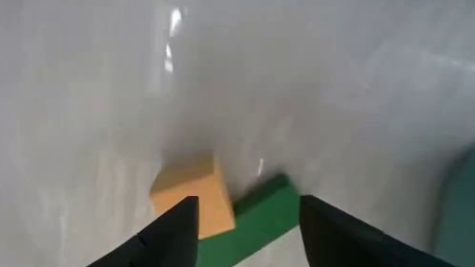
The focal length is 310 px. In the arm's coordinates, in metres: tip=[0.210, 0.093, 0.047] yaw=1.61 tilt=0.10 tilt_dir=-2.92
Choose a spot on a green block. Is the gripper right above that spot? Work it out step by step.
Green block: at (265, 210)
Where the gripper would land: (249, 166)
Error right in the image ≈ 0.007 m
Error up in the image ≈ -0.018 m
Image right, in the arm's axes = (cos(yaw), sin(yaw)) = (cos(1.61), sin(1.61)) = (-0.039, 0.999)
Image up, in the arm's axes = (-sin(yaw), cos(yaw)) = (-0.999, -0.039)
Move = error right · image right + error up · image up = 0.007 · (-0.039, 0.999) + (-0.018) · (-0.999, -0.039) = (0.018, 0.008) m
Target = tip + move = (0.210, 0.093) + (0.018, 0.008) = (0.228, 0.101) m
Distance to move = √(0.018² + 0.008²) = 0.01970 m
Lined up (within 0.02 m)? 0.01970 < 0.02, so yes
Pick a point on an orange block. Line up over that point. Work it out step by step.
Orange block: at (192, 179)
Where the gripper would land: (249, 166)
Error right in the image ≈ -0.026 m
Error up in the image ≈ 0.004 m
Image right, in the arm's axes = (cos(yaw), sin(yaw)) = (cos(1.61), sin(1.61)) = (-0.039, 0.999)
Image up, in the arm's axes = (-sin(yaw), cos(yaw)) = (-0.999, -0.039)
Move = error right · image right + error up · image up = -0.026 · (-0.039, 0.999) + 0.004 · (-0.999, -0.039) = (-0.003, -0.026) m
Target = tip + move = (0.210, 0.093) + (-0.003, -0.026) = (0.207, 0.067) m
Distance to move = √((-0.003)² + (-0.026)²) = 0.026 m
Lined up before the move (within 0.02 m)? 0.026 ≥ 0.02, so no
